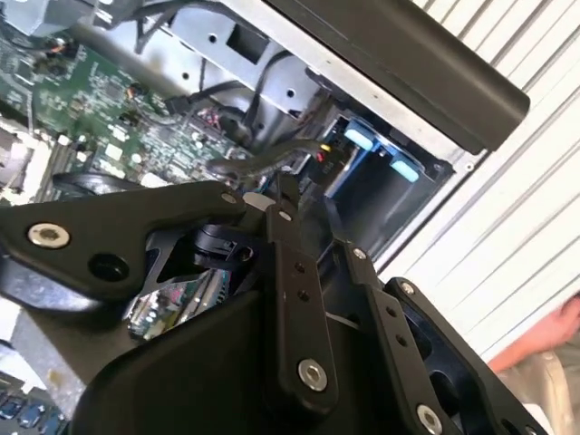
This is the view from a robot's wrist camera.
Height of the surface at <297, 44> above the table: 16.4 cm
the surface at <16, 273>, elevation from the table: 30.0 cm
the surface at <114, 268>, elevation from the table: 29.1 cm
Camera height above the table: 34.9 cm
